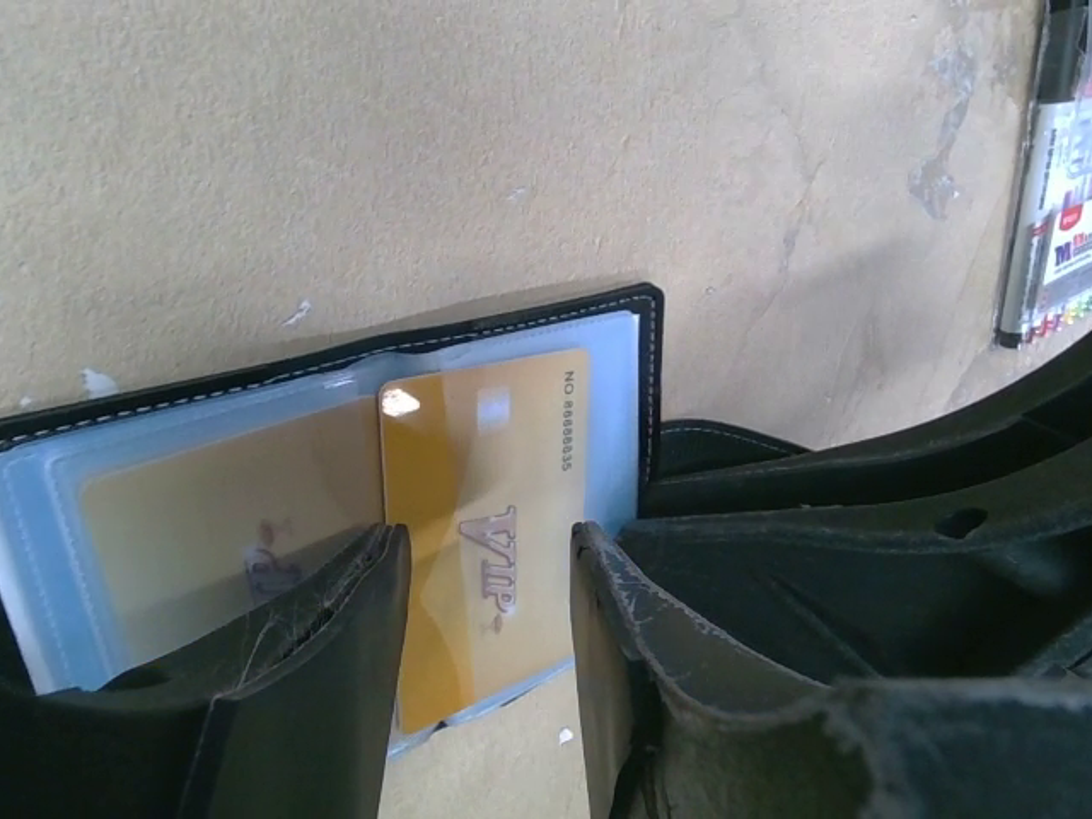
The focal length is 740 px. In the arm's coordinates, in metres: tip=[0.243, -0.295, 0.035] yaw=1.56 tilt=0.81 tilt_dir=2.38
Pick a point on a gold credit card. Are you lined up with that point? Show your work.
Gold credit card: at (482, 425)
Going straight down, the gripper lands at: (449, 515)
Gap right in the picture ≈ 0.008 m
Gap up in the picture ≈ 0.019 m
Picture right, in the arm's axes = (cos(yaw), sin(yaw)) = (cos(1.56), sin(1.56)) = (0.011, 1.000)
Picture up, in the arm's axes = (-sin(yaw), cos(yaw)) = (-1.000, 0.011)
Move = gap right × picture right + gap up × picture up = 0.008 × (0.011, 1.000) + 0.019 × (-1.000, 0.011) = (-0.019, 0.008) m
Goal = tip + move = (0.243, -0.295) + (-0.019, 0.008) = (0.224, -0.287) m
Distance to move = √((-0.019)² + 0.008²) = 0.021 m
Lined up (within 0.02 m)? 0.021 ≥ 0.02, so no
